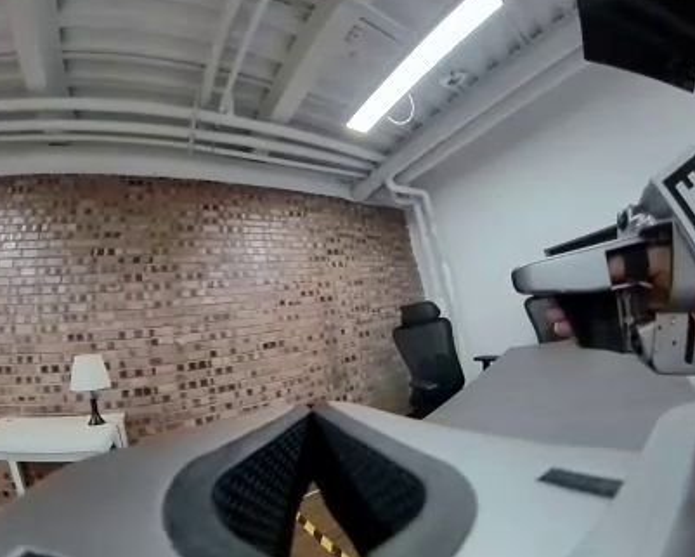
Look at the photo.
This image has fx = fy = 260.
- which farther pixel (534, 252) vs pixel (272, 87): pixel (534, 252)
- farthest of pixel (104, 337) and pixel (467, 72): pixel (467, 72)
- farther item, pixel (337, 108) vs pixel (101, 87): pixel (337, 108)
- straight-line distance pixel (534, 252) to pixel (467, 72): 1.49m
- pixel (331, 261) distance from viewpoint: 2.26m
